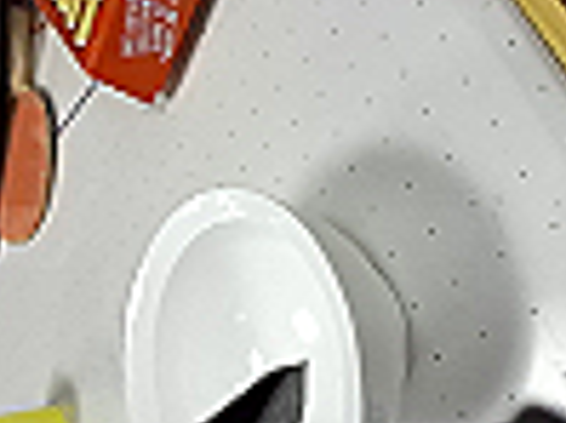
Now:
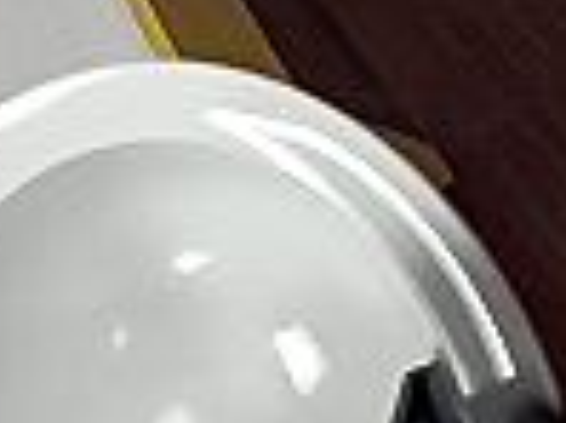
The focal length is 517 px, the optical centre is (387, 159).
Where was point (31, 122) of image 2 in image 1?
moved
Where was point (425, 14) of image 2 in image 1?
out of view
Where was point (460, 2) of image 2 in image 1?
out of view
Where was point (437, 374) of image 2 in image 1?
on the gripper
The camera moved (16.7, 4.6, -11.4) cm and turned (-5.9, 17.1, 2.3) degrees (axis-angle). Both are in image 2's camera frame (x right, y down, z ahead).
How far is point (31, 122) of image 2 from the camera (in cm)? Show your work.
In image 1: it moved, so can't triangulate
Estimated depth ~ 14.3 cm
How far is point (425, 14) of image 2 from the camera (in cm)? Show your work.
In image 1: out of view, so can't triangulate
Estimated depth ~ 104.1 cm
